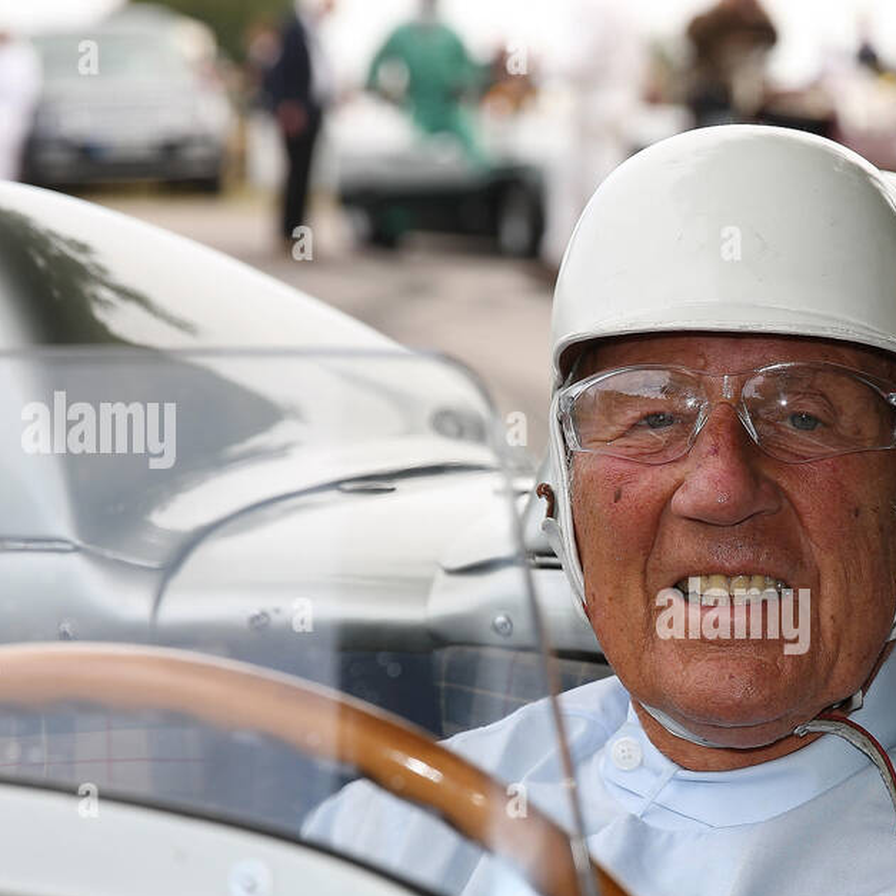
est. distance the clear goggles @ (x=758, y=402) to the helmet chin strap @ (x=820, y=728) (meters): 0.15
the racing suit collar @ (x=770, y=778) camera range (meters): 1.45
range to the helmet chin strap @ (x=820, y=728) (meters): 1.44
